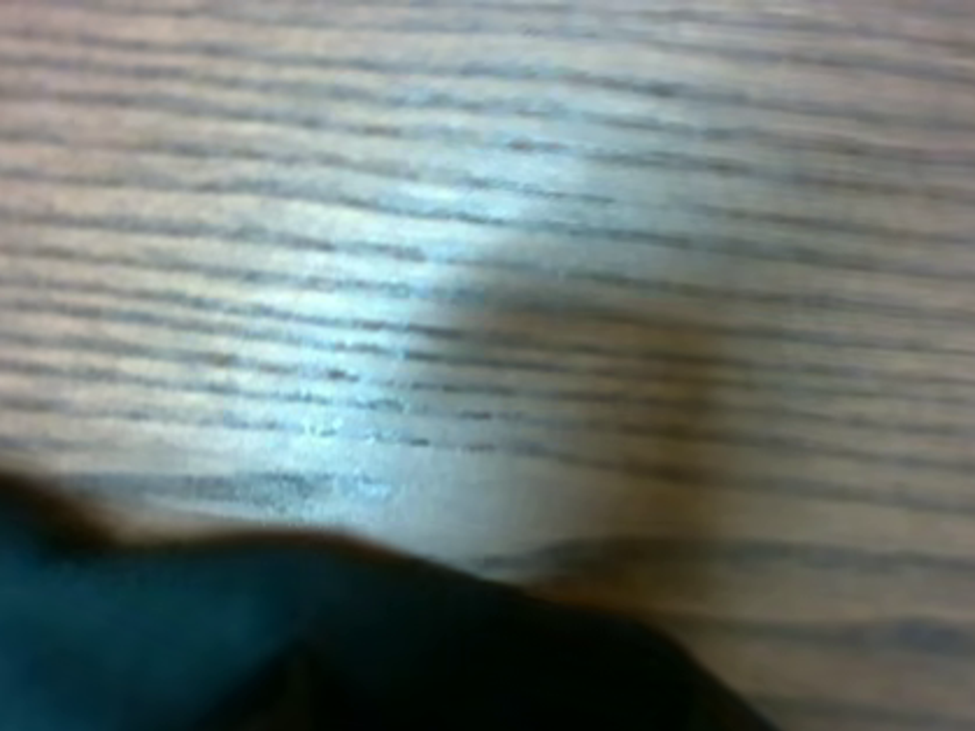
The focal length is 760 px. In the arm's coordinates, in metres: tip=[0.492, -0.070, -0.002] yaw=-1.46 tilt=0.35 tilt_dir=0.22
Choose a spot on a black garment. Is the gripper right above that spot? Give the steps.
Black garment: pixel (5, 685)
Where the gripper would land: (476, 692)
Offset right in the image ≈ -0.061 m
Offset up in the image ≈ 0.000 m
Image right, in the arm's axes = (cos(yaw), sin(yaw)) = (cos(-1.46), sin(-1.46)) = (0.111, -0.994)
Image up, in the arm's axes = (-sin(yaw), cos(yaw)) = (0.994, 0.111)
Move = offset right · image right + offset up · image up = -0.061 · (0.111, -0.994) + 0.000 · (0.994, 0.111) = (-0.007, 0.061) m
Target = tip + move = (0.492, -0.070) + (-0.007, 0.061) = (0.485, -0.009) m
Distance to move = √((-0.007)² + 0.061²) = 0.061 m
Lined up (within 0.02 m)? 0.061 ≥ 0.02, so no
